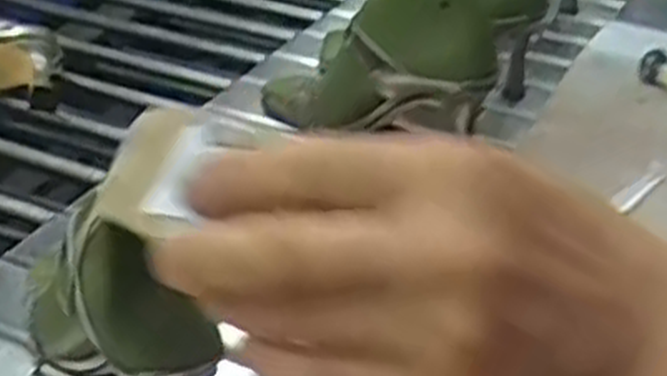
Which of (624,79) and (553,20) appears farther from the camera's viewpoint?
(553,20)

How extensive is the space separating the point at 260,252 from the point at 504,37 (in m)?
0.674

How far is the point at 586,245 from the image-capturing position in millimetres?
266

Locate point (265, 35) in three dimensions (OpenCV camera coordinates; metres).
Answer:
(-0.070, -0.157, 1.020)

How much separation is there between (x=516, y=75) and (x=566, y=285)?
0.684 m

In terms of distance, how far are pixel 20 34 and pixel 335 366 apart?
0.701 metres

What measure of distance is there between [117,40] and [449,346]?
2.872 ft

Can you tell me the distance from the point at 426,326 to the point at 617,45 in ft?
2.367

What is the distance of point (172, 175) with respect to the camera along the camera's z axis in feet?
0.987

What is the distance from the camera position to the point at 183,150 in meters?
0.302

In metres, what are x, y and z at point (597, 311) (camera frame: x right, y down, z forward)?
(0.073, 0.034, 0.263)

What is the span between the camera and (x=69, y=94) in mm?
915

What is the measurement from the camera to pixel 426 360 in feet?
0.828

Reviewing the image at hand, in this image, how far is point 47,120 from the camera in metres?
0.870

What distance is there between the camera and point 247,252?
25.6 centimetres

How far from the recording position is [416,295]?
0.818 feet

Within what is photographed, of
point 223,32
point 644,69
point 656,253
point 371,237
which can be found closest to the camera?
point 371,237

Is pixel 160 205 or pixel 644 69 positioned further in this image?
pixel 644 69

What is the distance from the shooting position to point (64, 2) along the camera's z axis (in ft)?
3.651

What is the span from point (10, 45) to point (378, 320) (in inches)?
26.78

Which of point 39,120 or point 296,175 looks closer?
point 296,175

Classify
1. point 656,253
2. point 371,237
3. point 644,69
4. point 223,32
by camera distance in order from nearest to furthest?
point 371,237, point 656,253, point 644,69, point 223,32

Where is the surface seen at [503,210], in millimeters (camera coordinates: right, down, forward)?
(45, 6, 254)
